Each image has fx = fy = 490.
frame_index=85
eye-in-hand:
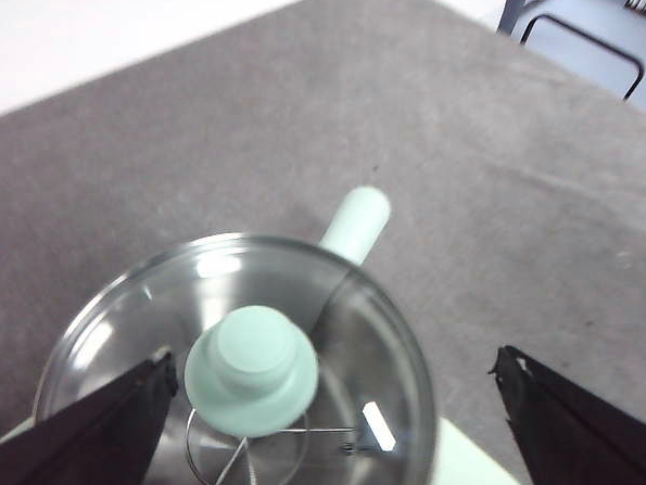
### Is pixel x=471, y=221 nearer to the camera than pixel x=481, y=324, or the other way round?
pixel x=481, y=324

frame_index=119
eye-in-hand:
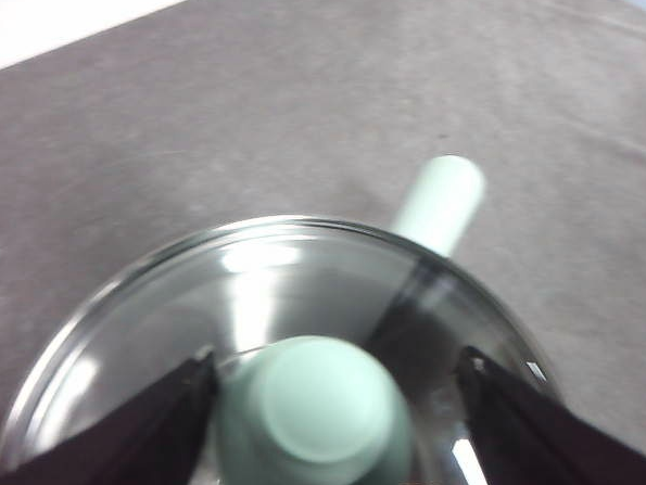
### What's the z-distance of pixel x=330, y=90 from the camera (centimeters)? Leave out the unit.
44.1

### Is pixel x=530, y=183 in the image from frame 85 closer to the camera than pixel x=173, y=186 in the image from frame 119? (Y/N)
N

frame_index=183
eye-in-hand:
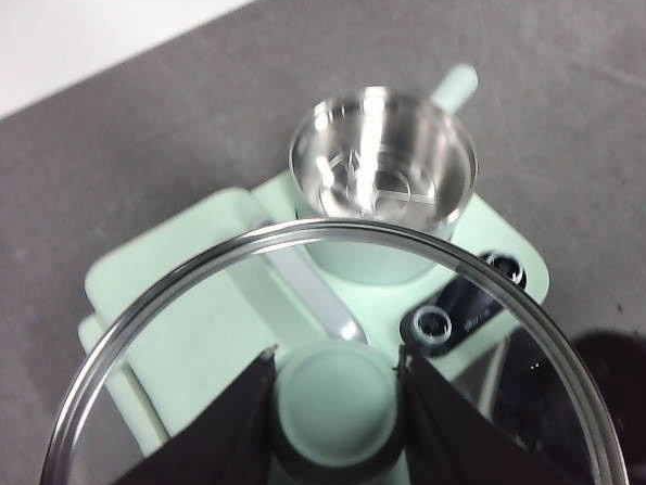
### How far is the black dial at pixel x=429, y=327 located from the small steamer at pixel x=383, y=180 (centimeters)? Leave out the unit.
14.4

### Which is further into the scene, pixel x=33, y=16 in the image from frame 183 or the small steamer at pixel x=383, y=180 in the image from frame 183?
pixel x=33, y=16 in the image from frame 183

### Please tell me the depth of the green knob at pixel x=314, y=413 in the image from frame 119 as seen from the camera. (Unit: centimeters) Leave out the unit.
10.1

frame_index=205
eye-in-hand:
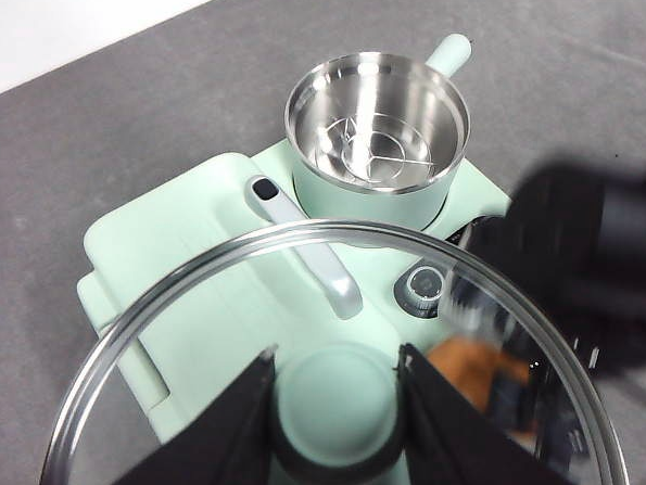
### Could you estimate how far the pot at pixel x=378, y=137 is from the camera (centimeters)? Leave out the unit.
47.4

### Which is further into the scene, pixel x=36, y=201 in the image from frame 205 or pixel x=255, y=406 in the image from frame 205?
pixel x=36, y=201 in the image from frame 205

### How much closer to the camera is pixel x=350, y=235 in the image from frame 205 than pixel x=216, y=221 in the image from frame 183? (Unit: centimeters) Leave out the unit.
26.9

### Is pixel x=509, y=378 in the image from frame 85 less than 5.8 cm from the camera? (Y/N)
N

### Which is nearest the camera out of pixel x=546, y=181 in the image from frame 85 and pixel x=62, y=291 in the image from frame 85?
pixel x=62, y=291 in the image from frame 85

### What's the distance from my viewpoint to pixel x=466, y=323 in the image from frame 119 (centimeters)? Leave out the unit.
16.8

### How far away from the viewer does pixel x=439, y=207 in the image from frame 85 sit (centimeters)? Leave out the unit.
48.1

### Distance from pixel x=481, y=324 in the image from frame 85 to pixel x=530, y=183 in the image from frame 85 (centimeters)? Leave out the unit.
19.5

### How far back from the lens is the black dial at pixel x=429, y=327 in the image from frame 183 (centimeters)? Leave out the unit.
40.7

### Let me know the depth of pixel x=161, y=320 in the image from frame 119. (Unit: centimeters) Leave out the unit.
16.7

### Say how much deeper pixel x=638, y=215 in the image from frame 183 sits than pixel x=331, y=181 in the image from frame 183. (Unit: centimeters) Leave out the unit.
8.5

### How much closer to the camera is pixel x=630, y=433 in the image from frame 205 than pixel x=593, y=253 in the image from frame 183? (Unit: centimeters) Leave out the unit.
10.1

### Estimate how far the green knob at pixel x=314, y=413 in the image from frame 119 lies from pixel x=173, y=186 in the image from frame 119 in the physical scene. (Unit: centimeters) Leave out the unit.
29.6

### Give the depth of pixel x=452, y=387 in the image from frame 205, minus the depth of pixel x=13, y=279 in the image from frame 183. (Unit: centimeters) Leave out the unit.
-41.7

